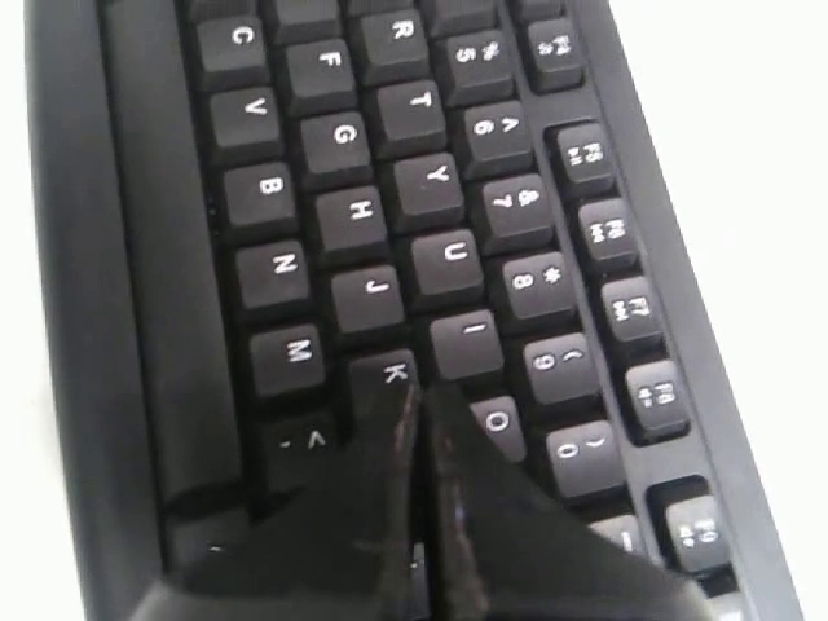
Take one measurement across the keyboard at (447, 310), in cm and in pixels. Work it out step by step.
True size ≈ 14.7 cm
Edges: (47, 310), (703, 310)
Size in pixels = 703 − 47 = 656 px
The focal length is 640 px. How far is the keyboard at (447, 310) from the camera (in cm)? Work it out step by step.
Distance = focal length × true size / size in pixels = 640 × 14.7 / 656 = 14.3 cm
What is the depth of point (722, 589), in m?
0.131
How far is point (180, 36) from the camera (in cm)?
15.1
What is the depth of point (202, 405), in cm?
13.2
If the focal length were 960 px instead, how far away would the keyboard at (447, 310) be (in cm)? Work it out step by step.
Distance = focal length × true size / size in pixels = 960 × 14.7 / 656 = 21.5 cm
